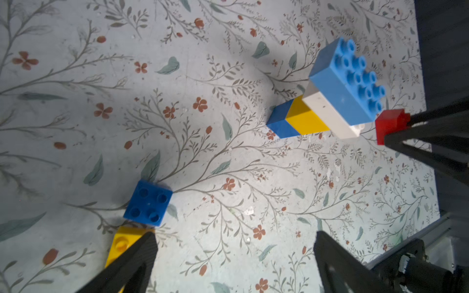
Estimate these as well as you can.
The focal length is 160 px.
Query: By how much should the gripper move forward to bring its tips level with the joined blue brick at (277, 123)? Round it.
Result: about 14 cm
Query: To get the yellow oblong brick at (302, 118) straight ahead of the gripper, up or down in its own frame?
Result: up
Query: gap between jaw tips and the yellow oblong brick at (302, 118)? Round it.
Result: about 13 cm
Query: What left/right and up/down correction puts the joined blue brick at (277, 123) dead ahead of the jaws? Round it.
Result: 6 cm to the right; 2 cm up
